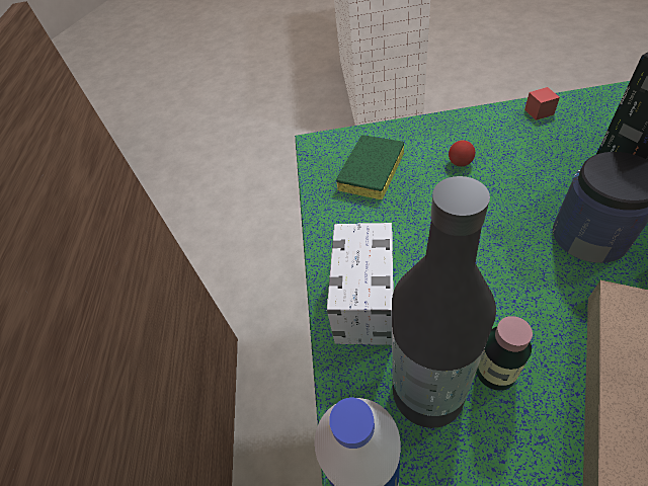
Say the depth of the box at x=361, y=284. (in cm) 46.7 cm
Say the depth of the jar at x=603, y=208. (in cm) 47.5 cm
Say the depth of the spot at pixel x=281, y=311. (in cm) 142.0 cm
Say the depth of the sponge at x=371, y=166. (in cm) 66.8 cm
Say the depth of the cube at x=542, y=103. (in cm) 70.0 cm
Say the depth of the spot at pixel x=586, y=462. (in cm) 40.0 cm
